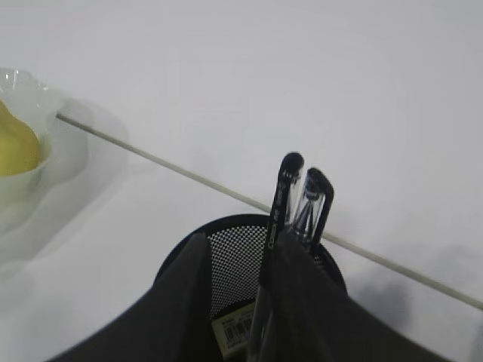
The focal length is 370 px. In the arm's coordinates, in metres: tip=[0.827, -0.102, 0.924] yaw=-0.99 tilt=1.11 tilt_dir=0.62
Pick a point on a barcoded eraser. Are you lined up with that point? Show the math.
Barcoded eraser: pixel (237, 329)
Spot straight below the gripper: (252, 333)
Error right in the picture ≈ -0.008 m
Error up in the picture ≈ 0.002 m
Picture right, in the arm's axes = (cos(yaw), sin(yaw)) = (cos(-0.99), sin(-0.99)) = (0.549, -0.836)
Picture up, in the arm's axes = (-sin(yaw), cos(yaw)) = (0.836, 0.549)
Move = error right × picture right + error up × picture up = -0.008 × (0.549, -0.836) + 0.002 × (0.836, 0.549) = (-0.003, 0.008) m
Target = tip + move = (0.827, -0.102) + (-0.003, 0.008) = (0.824, -0.094) m
Length of the move = √((-0.003)² + 0.008²) = 0.009 m
Lined up (within 0.02 m)? 0.009 < 0.02, so yes
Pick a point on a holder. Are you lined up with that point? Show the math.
Holder: pixel (226, 220)
Spot straight below the gripper: (252, 333)
Error right in the picture ≈ -0.009 m
Error up in the picture ≈ 0.036 m
Picture right, in the arm's axes = (cos(yaw), sin(yaw)) = (cos(-0.99), sin(-0.99)) = (0.549, -0.836)
Picture up, in the arm's axes = (-sin(yaw), cos(yaw)) = (0.836, 0.549)
Move = error right × picture right + error up × picture up = -0.009 × (0.549, -0.836) + 0.036 × (0.836, 0.549) = (0.025, 0.027) m
Target = tip + move = (0.827, -0.102) + (0.025, 0.027) = (0.852, -0.075) m
Length of the move = √(0.025² + 0.027²) = 0.037 m
Lined up (within 0.02 m)? 0.037 ≥ 0.02, so no
